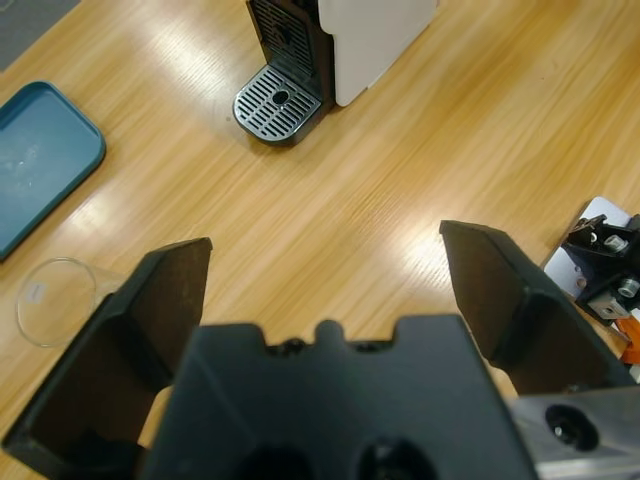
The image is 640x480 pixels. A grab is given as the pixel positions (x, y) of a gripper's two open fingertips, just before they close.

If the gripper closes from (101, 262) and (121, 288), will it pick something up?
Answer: No

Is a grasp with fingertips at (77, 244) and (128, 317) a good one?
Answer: Yes

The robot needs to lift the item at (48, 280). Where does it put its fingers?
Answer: [[59, 351], [98, 257]]

